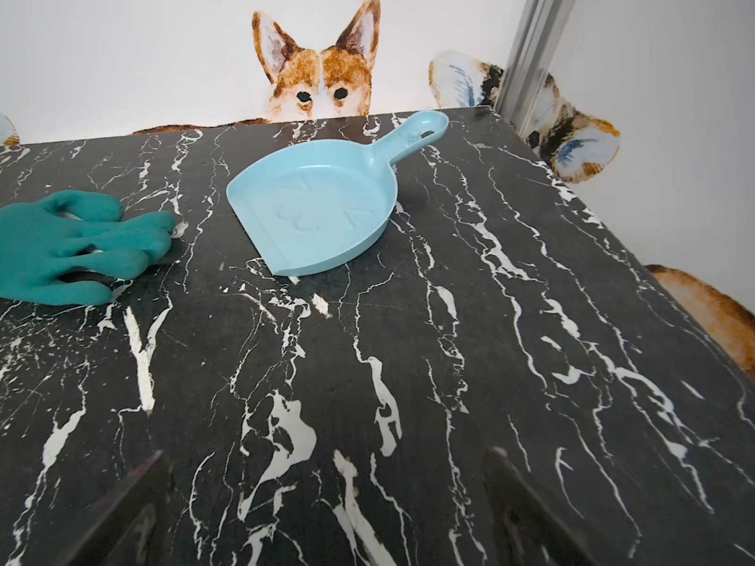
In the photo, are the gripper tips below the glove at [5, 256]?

Yes.

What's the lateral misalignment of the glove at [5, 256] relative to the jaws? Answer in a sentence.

The arm's lateral step to align the jaws with the glove at [5, 256] is 9.5 inches to the left.

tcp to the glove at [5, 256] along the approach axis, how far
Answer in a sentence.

Projected onto the approach axis, the distance from the fingertips to the glove at [5, 256] comes to 6.0 inches.

